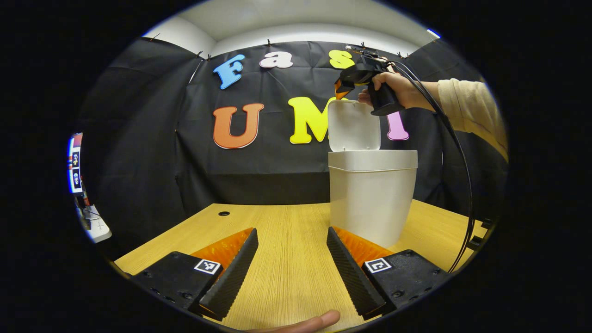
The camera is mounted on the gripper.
Camera-wise, the point at column 341, row 155 or the point at column 324, row 114, which is closer?
Answer: The point at column 341, row 155.
From the camera, how far is the point at column 306, row 110? A rough figure will do.
Answer: 700 millimeters.
I want to know how far the point at column 386, row 234 is from the point at column 413, row 196. A rough figure will do.
Answer: 671 millimeters.
